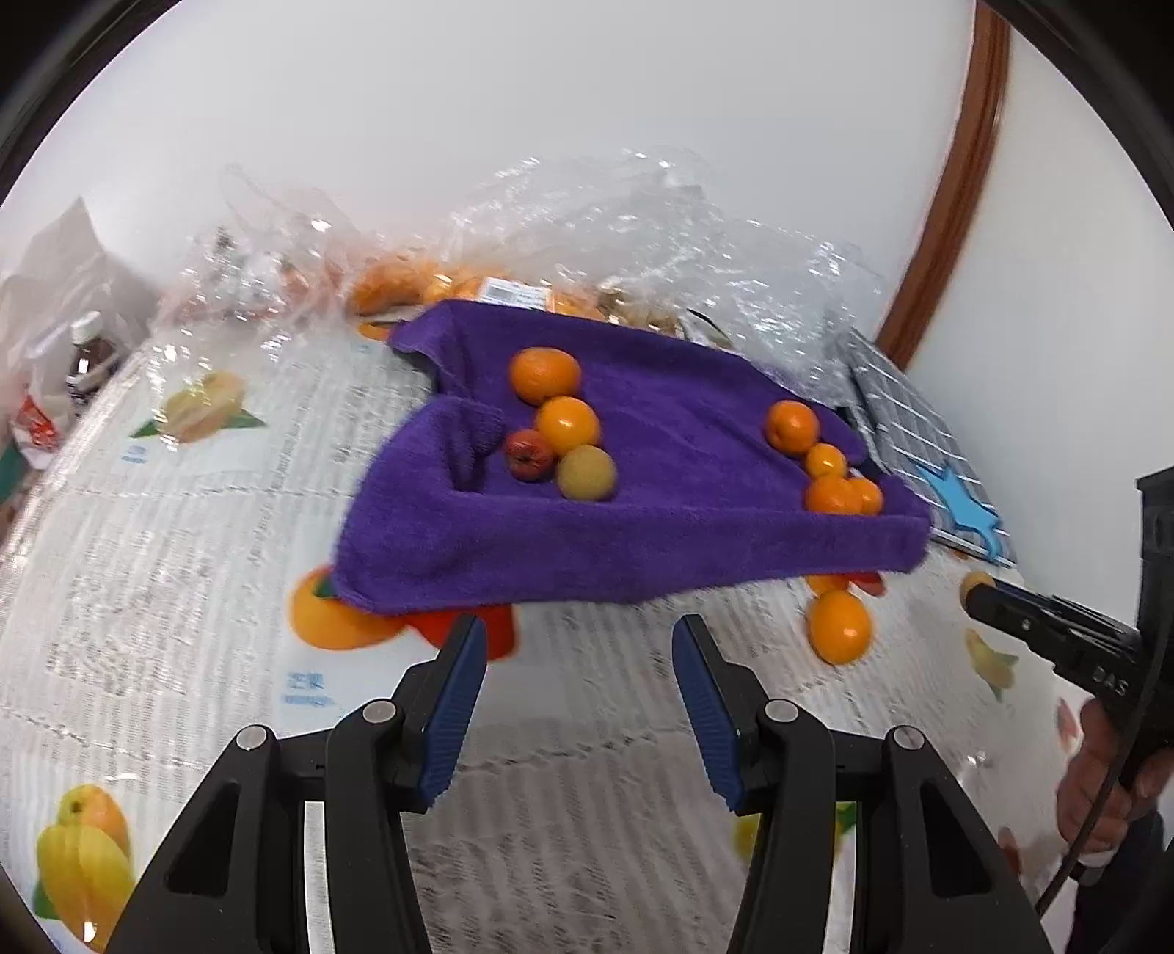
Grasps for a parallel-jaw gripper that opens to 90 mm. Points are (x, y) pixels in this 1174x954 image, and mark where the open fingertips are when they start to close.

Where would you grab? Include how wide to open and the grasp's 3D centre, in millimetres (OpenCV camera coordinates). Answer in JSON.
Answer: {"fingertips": [[803, 583], [867, 681]], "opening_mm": 63, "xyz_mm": [128, 60, 194]}

